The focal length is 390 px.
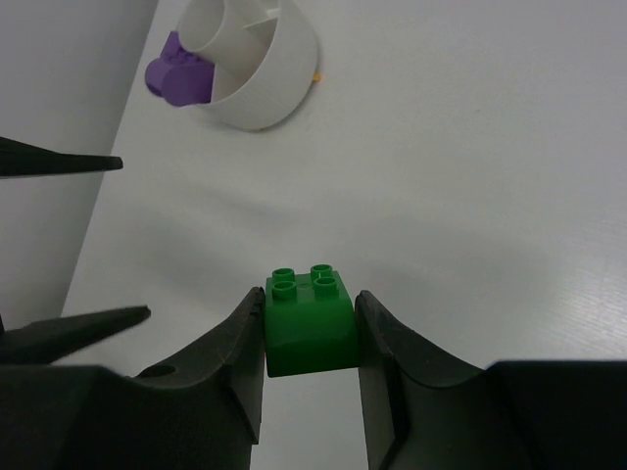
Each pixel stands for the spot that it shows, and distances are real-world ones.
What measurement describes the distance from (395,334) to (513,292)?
25.5 centimetres

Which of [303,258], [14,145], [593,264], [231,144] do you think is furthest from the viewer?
[231,144]

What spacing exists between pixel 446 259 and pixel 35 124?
0.63 metres

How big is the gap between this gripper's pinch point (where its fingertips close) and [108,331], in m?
0.10

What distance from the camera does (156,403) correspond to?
0.145 ft

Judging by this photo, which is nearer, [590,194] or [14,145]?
[14,145]

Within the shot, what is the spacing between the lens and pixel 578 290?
0.943 ft

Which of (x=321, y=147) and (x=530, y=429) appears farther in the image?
(x=321, y=147)

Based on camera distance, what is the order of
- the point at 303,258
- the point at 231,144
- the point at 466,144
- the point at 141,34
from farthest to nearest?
the point at 141,34 → the point at 231,144 → the point at 303,258 → the point at 466,144

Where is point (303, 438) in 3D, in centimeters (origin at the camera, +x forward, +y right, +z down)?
(38.3, -1.5, 20.1)

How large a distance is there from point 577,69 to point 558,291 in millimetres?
179

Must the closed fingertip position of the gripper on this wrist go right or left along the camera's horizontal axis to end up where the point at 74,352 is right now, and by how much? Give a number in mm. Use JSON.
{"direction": "left", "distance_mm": 106}

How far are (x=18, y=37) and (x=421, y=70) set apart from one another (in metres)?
0.56

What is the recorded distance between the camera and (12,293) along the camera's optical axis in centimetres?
63.4

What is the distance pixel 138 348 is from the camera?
0.52 metres

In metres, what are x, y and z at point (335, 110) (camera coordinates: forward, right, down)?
(0.411, 0.018, -0.136)

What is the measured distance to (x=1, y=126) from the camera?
551 millimetres

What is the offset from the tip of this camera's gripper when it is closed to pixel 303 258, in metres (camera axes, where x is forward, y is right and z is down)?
(0.260, -0.014, -0.001)

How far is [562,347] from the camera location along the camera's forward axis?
0.29 m

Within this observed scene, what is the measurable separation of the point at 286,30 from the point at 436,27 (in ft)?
0.47

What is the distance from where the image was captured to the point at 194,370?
2.89 inches

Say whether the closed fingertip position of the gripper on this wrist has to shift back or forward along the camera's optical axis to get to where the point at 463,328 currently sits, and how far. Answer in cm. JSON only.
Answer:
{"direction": "forward", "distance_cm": 17.5}

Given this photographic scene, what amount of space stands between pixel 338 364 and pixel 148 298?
464 millimetres

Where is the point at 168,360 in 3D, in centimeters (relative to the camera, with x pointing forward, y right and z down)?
(8.1, -3.2, 2.6)

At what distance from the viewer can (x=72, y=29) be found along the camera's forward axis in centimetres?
58.4

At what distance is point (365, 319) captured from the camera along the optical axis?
0.366 feet
